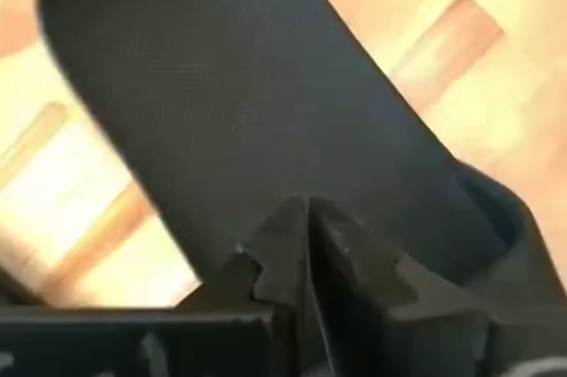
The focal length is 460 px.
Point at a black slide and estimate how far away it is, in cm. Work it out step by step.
Location: (253, 115)
Opposite edges: (152, 200), (351, 36)
Size in pixels = sqrt((351 - 152)^2 + (200 - 36)^2) = 258 px
Actual size: about 10.7 cm
Distance from the camera = focal length * actual size / size in pixels = 460 * 10.7 / 258 = 19.1 cm
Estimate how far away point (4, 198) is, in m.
0.195
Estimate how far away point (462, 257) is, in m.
0.193
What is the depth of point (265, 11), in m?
0.182
